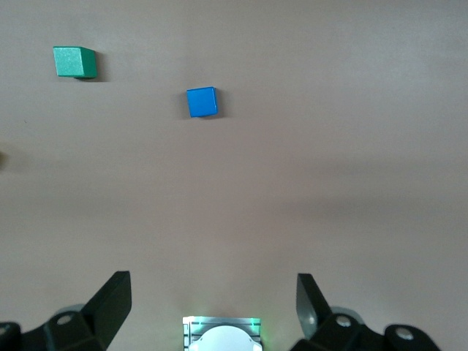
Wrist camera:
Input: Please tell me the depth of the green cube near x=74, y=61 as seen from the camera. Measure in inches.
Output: 19.4 in
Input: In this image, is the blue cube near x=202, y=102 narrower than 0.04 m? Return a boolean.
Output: false
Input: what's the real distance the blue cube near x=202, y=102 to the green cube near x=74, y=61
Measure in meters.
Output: 0.234 m
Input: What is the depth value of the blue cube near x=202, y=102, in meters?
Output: 0.517 m
